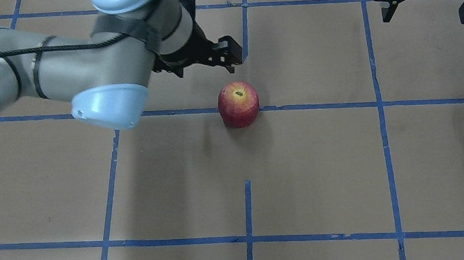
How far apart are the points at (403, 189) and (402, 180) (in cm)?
1.7
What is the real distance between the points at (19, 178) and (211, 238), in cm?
36.6
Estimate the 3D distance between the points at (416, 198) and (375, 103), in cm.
18.4
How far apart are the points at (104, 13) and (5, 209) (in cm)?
48.8
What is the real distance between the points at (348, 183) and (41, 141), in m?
0.562
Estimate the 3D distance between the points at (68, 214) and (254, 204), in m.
0.322
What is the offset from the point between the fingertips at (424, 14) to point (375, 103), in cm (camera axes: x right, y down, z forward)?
3.4, 9.8, 31.2
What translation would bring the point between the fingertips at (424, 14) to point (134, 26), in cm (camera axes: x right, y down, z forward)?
-33.4, 2.2, -4.0
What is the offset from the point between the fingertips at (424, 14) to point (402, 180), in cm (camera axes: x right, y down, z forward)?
6.3, 23.1, 25.2
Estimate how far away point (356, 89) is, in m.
0.889
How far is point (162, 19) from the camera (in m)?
0.565
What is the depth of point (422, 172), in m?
0.818
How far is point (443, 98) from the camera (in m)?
0.869
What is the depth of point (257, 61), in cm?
92.3
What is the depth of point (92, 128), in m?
0.887
